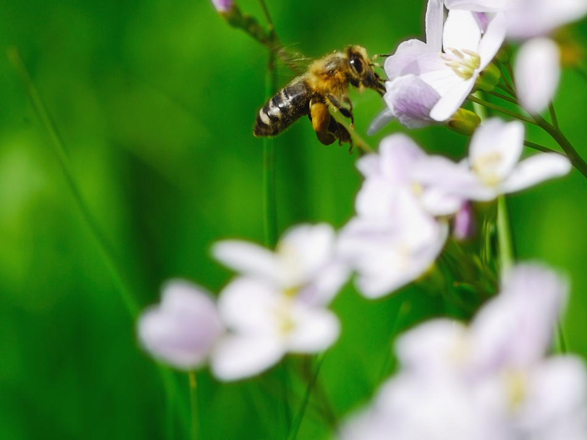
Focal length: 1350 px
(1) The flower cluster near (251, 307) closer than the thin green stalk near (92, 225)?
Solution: yes
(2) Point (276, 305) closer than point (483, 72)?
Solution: yes
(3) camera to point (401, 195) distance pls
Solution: ~11.1 centimetres
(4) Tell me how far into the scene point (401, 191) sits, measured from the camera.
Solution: ~11.2 centimetres
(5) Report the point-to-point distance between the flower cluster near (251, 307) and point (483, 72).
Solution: ~4.0 centimetres
